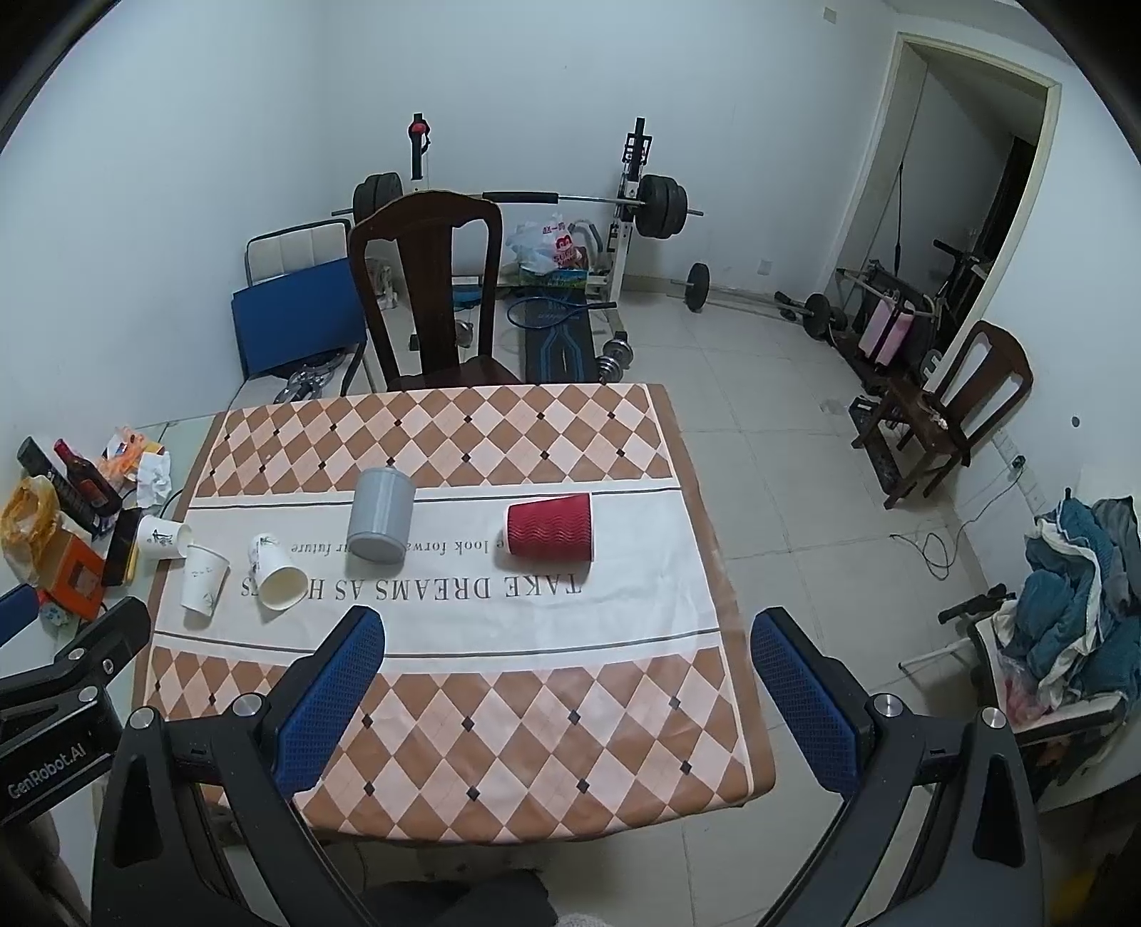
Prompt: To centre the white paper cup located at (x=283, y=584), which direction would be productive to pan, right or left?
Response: left

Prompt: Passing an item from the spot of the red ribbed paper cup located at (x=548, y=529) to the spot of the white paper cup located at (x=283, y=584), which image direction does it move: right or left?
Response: left

